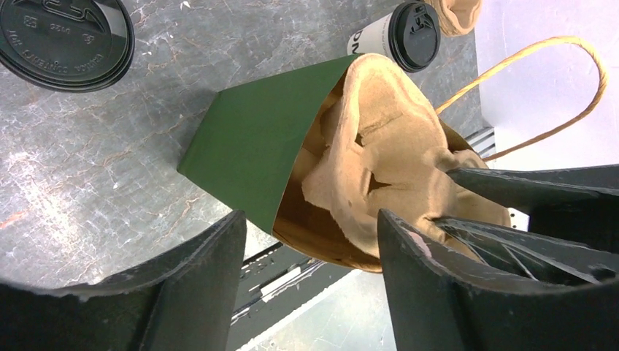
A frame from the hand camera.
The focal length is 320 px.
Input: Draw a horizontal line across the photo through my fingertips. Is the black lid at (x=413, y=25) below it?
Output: no
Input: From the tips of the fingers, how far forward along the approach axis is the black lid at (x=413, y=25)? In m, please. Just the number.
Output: 0.325
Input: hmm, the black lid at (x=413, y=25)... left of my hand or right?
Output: right
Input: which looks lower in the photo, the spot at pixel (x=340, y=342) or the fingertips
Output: the spot at pixel (x=340, y=342)
